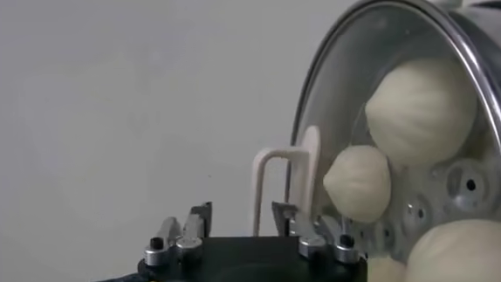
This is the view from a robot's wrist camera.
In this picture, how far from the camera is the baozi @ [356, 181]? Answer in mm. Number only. 260
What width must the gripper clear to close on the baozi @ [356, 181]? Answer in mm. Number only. 64
